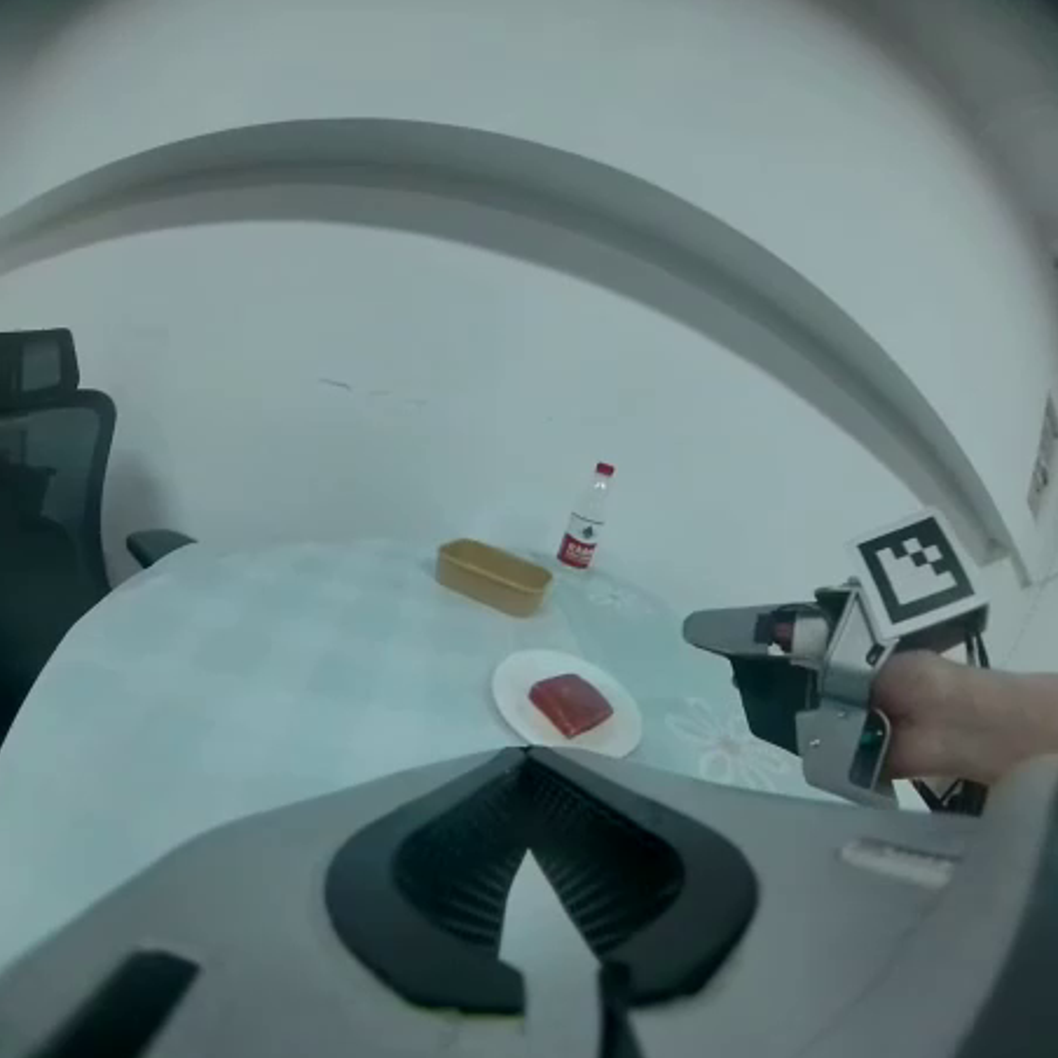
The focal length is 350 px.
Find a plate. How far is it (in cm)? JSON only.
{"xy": [518, 686], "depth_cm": 33.9}
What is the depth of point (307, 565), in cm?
43.6
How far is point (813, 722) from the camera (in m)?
0.162
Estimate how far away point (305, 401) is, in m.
0.666
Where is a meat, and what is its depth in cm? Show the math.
Location: (569, 705)
Endpoints: (549, 680), (595, 726)
Span in the image = √((595 - 549)² + (726 - 680)²) = 65 px
Physical span ≈ 6.1 cm
Distance from the camera = focal length × physical span / span in the image = 350 × 6.1 / 65 = 32.8 cm
